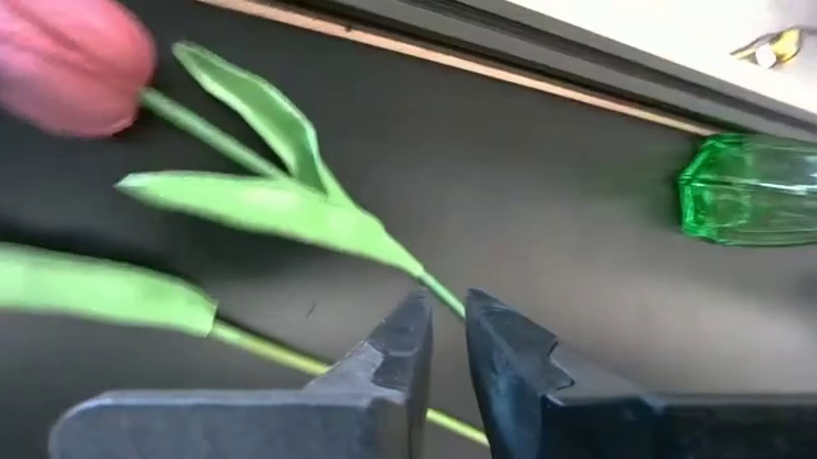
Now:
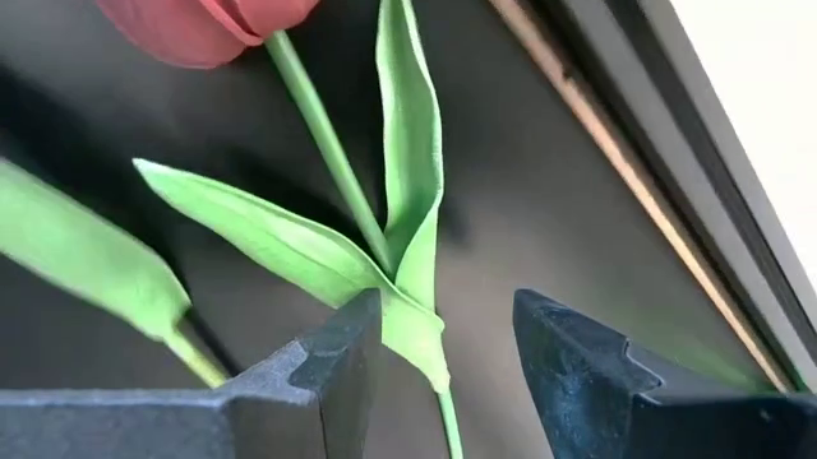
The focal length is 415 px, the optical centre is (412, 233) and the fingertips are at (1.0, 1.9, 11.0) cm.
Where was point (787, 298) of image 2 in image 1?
[646, 73]
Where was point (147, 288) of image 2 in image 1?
[185, 301]
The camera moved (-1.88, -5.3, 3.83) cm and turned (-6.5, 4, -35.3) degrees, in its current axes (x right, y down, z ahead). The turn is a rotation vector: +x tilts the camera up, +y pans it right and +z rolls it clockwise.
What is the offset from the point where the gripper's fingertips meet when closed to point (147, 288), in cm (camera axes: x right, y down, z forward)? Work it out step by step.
In image 1: (185, 301)
Lens distortion: small
Corrected for the turn = (185, 301) rotated by (6.5, -4, 35.3) degrees = (163, 99)
Parallax in y = 99 - 288 = -189 px
Pixels from centre = 99 - 233 = -134 px
Depth = (focal length × move down - pixels from centre × move ahead) / parallax = (415 × (-5.3) - (-134) × 3.83) / (-189) = (-2199.5 - (-513.22)) / (-189) = -1686.28 / (-189) = 8.9 cm
Right of the camera = (x - centre x) × depth / focal length = (147 - 412) × 8.9 / 415 = -5.7 cm
Down from the camera = (y - centre y) × depth / focal length = (288 - 233) × 8.9 / 415 = 1.2 cm
Offset = (right, down, depth) - fingertips = (-5.7, 1.2, 8.9) - (1.0, 1.9, 11.0) = (-6.7, -0.7, -2.1) cm
If I closed now, would that point be between the fingertips? no
